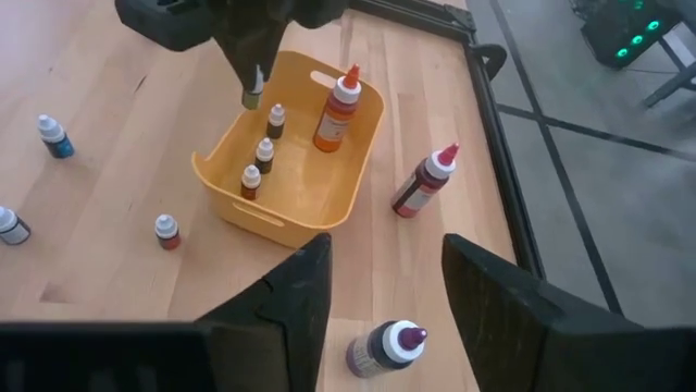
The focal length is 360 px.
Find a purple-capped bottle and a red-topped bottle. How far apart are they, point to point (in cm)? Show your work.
Purple-capped bottle: pixel (383, 352), depth ≈ 25.8 cm
Red-topped bottle: pixel (436, 168), depth ≈ 35.6 cm
Difference in the image plane ≈ 15.5 cm
Depth difference = 35.6 − 25.8 = 9.8 cm
Distance = √(difference in the image plane² + depth difference²) = √(15.5² + 9.8²) = 18.3 cm
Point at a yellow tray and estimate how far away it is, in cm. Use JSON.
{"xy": [308, 191], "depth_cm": 39.9}
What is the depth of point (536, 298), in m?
0.065
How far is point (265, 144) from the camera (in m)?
0.368
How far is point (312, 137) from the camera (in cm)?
43.9
